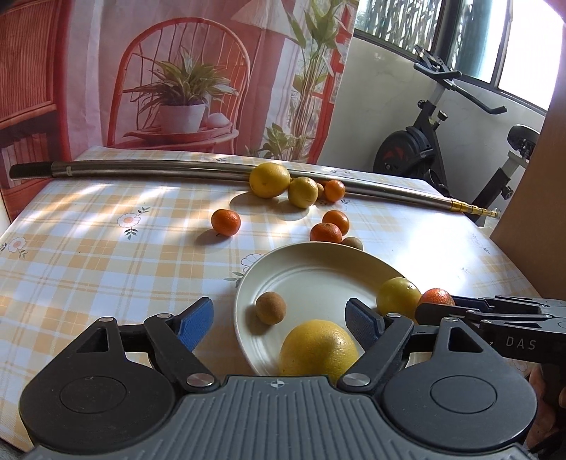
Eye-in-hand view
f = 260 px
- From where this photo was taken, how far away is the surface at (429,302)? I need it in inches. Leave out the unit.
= 7
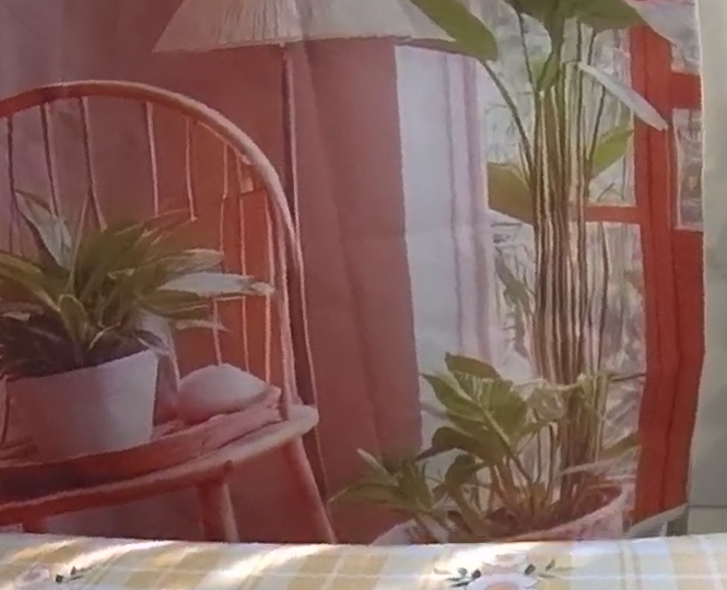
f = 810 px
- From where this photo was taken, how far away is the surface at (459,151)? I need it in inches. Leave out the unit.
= 31
